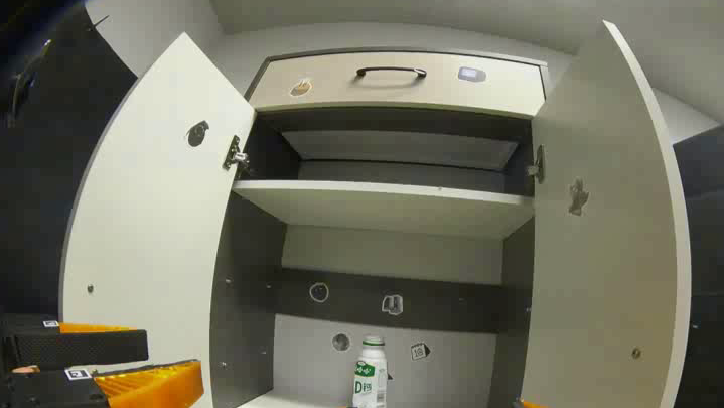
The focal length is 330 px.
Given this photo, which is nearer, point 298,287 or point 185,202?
point 185,202

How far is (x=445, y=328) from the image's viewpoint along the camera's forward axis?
58.3cm

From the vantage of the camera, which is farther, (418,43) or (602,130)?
(418,43)

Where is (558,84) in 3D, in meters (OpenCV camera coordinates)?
(0.245, -0.199, 0.349)

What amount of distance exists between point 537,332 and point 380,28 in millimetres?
2058

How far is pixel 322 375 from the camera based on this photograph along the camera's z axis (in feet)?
1.938

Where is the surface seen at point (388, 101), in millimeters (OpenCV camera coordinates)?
(35, -190, 499)

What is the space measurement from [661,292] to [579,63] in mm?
302

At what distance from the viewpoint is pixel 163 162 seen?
13.51 inches

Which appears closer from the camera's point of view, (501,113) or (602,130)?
(602,130)

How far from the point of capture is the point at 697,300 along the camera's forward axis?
0.506 m

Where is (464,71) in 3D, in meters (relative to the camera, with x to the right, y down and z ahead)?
(0.161, -0.272, 0.502)

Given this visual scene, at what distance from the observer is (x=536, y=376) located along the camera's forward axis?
290mm

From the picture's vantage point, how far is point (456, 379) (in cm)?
53.8

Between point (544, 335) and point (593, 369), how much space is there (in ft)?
0.393

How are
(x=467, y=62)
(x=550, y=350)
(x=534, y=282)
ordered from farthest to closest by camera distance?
1. (x=467, y=62)
2. (x=534, y=282)
3. (x=550, y=350)

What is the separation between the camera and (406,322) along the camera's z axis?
0.602m

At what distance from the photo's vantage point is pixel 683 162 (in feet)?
2.341

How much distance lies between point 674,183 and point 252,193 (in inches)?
22.00

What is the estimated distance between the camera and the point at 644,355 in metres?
0.126

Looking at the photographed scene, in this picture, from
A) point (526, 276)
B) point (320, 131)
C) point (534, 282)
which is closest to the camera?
point (534, 282)

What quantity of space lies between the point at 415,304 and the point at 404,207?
0.805 feet

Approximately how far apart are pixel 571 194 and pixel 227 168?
0.479 meters
